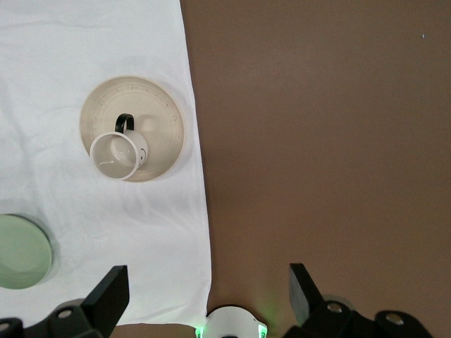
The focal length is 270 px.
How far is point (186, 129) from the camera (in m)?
0.593
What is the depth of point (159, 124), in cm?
59.0
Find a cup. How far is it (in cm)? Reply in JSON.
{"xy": [118, 151], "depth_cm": 60.3}
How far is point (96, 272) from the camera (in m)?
0.684
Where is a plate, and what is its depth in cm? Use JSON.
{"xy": [134, 95], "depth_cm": 57.7}
